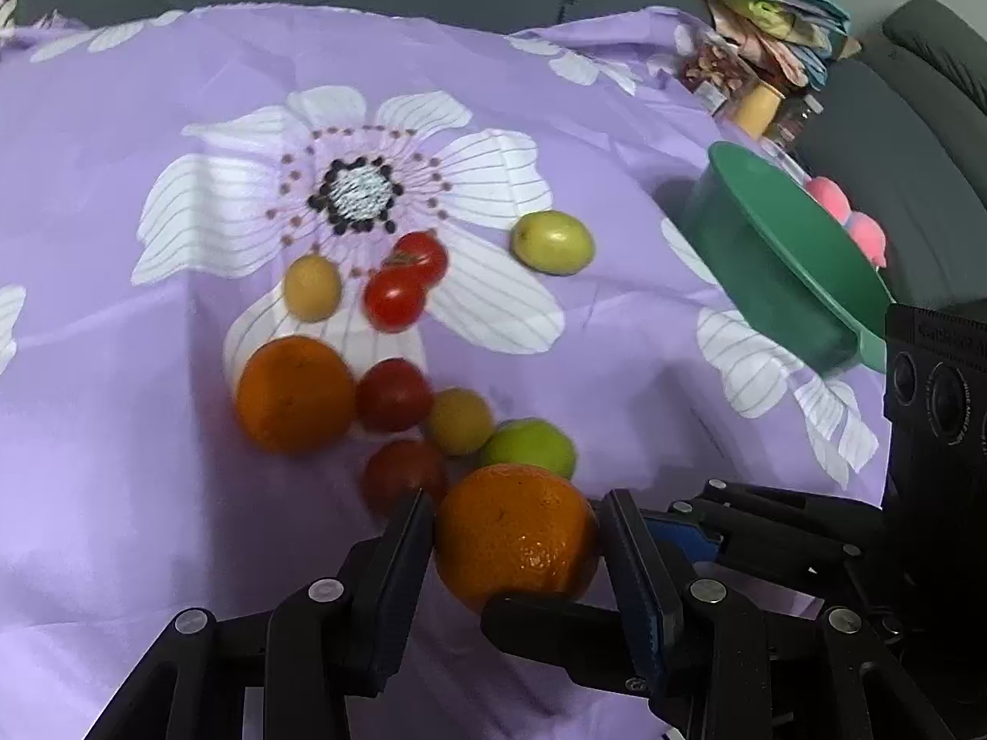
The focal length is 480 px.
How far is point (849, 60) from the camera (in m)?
0.696
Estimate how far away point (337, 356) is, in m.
0.154
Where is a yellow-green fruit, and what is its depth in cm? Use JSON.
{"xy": [552, 242], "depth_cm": 24.3}
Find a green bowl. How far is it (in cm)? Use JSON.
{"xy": [779, 268], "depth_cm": 23.7}
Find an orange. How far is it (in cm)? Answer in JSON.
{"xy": [516, 538], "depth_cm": 10.6}
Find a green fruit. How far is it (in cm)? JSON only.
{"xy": [532, 449], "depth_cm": 16.3}
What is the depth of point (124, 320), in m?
0.130
